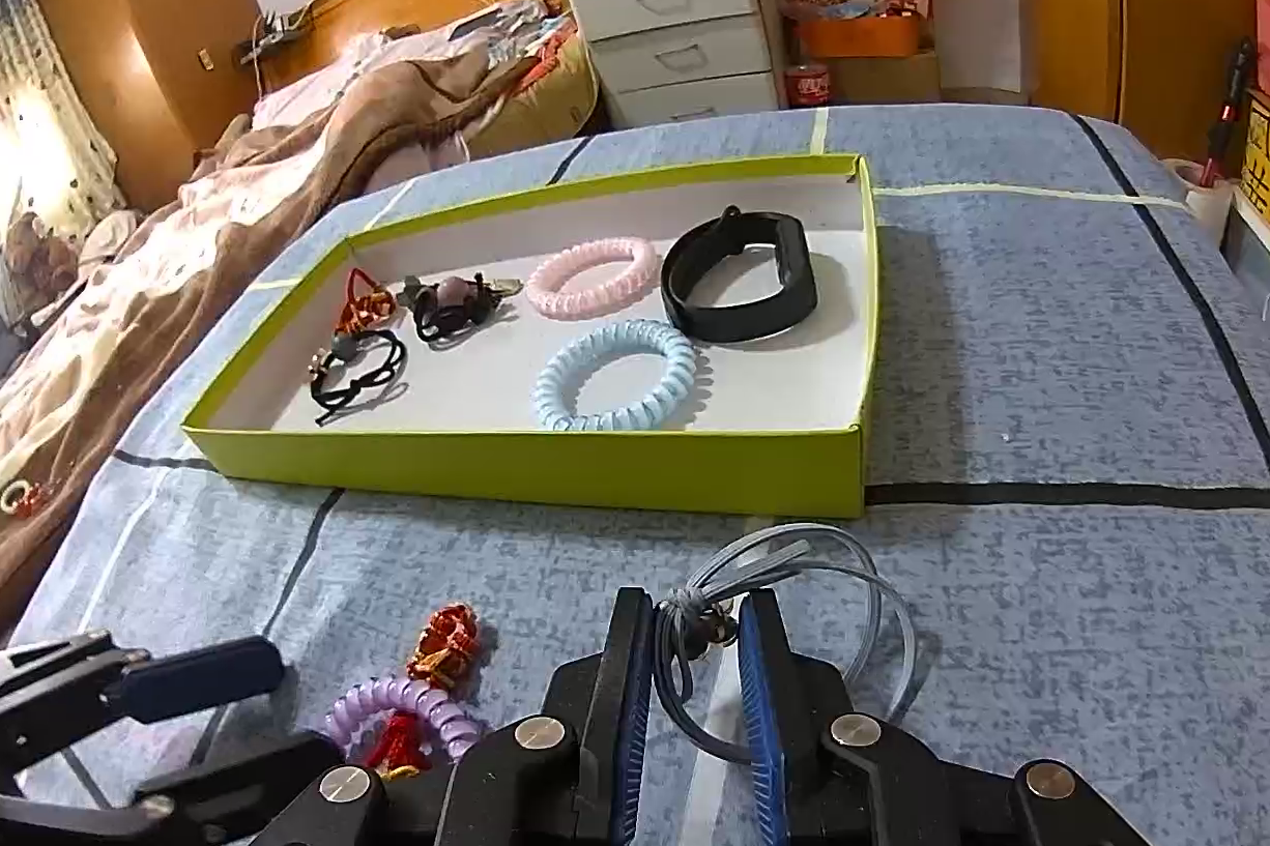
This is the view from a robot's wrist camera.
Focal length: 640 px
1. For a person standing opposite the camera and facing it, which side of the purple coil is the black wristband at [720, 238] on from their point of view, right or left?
Left
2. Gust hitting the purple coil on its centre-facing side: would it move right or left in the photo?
Left
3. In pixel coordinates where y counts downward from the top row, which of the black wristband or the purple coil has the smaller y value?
The black wristband
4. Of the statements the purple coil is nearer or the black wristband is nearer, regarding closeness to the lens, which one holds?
The purple coil is nearer
